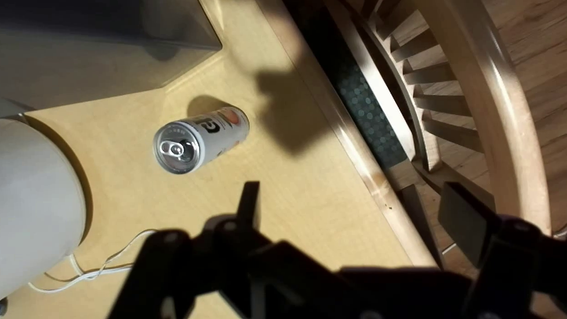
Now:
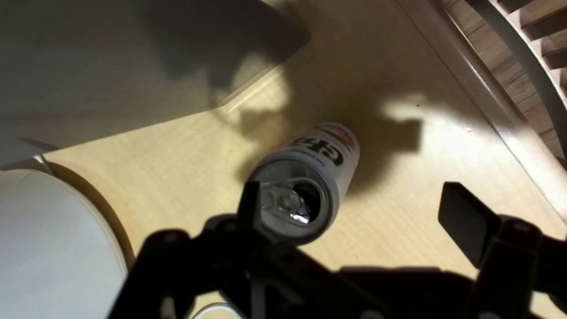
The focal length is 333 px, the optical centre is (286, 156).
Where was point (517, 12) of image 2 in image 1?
[388, 40]
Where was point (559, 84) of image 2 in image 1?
[412, 95]
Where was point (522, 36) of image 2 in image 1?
[391, 58]
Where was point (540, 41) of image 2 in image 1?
[402, 63]
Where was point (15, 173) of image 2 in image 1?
[1, 122]
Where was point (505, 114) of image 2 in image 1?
[335, 113]
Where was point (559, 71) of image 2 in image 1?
[413, 86]
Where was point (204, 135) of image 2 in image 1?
[147, 107]
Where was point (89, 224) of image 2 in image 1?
[57, 163]
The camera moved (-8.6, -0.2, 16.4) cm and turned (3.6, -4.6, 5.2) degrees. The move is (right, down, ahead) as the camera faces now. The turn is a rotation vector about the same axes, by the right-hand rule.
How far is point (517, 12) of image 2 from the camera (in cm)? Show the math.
In image 1: (388, 40)
Lens distortion: small
Without the rotation = (388, 40) rotated by (-3.6, 4.6, -5.2) degrees = (405, 50)
Disparity in x = 405 − 517 = -112 px
Pixels from centre = 405 − 286 = 119 px
Depth = (focal length × move right − pixels from centre × move ahead) ÷ disparity = (333 × (-8.6) − 119 × 16.4) ÷ (-112) = (-2863.8 − 1951.6) ÷ (-112) = -4815.4 ÷ (-112) = 43.0 cm
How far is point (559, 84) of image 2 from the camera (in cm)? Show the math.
In image 1: (412, 95)
Lens distortion: small
Without the rotation = (412, 95) rotated by (-3.6, 4.6, -5.2) degrees = (437, 102)
Disparity in x = 437 − 559 = -122 px
Pixels from centre = 437 − 286 = 151 px
Depth = (focal length × move right − pixels from centre × move ahead) ÷ disparity = (333 × (-8.6) − 151 × 16.4) ÷ (-122) = (-2863.8 − 2476.4) ÷ (-122) = -5340.2 ÷ (-122) = 43.8 cm
